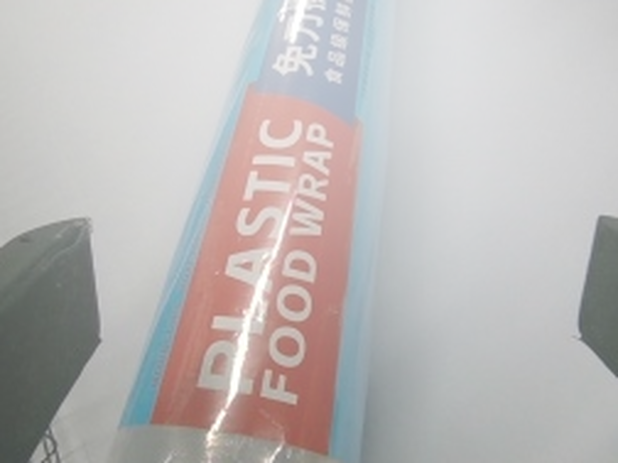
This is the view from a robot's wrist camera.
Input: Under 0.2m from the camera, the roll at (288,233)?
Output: yes
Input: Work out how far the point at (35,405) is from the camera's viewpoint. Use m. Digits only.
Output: 0.073
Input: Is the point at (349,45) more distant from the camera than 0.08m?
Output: yes
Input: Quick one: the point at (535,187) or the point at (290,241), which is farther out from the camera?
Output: point at (535,187)
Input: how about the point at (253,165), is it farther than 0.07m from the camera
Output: yes
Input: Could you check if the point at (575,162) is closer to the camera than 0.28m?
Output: yes
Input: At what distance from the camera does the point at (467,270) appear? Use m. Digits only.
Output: 0.182
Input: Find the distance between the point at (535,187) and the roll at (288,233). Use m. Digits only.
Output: 0.103
